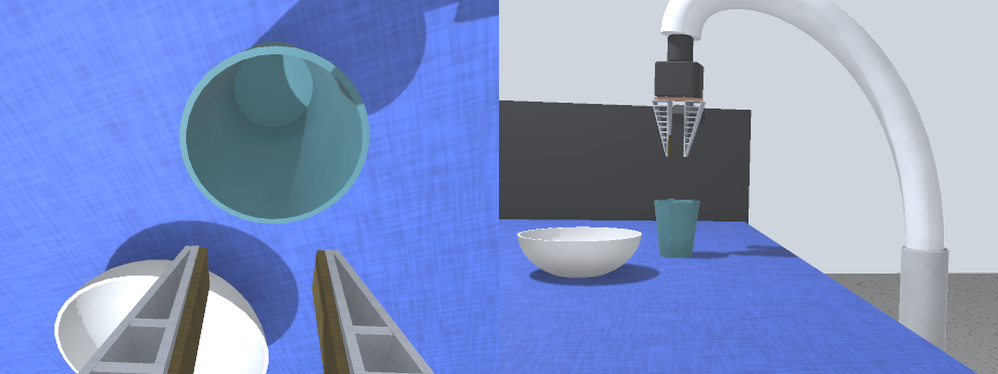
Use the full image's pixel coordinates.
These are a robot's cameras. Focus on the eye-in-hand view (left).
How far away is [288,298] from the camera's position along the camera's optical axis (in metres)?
0.36

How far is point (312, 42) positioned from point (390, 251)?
0.19 meters

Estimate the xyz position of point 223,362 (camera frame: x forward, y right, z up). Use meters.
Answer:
(0.370, -0.028, -0.183)

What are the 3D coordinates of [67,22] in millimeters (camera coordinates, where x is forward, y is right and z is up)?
(243, -119, 107)

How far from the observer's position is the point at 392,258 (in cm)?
32.3

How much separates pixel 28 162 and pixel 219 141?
0.600 feet

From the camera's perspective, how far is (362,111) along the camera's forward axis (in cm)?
15.5

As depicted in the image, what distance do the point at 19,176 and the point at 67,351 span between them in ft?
0.53

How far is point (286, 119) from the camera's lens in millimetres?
262

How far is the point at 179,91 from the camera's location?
26.0 cm

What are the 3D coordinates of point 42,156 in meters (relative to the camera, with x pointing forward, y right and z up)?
(0.293, -0.166, 0.024)

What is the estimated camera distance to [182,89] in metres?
0.26

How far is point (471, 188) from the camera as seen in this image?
11.21 inches

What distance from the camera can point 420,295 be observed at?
34.4 cm

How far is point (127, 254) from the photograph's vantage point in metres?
0.34
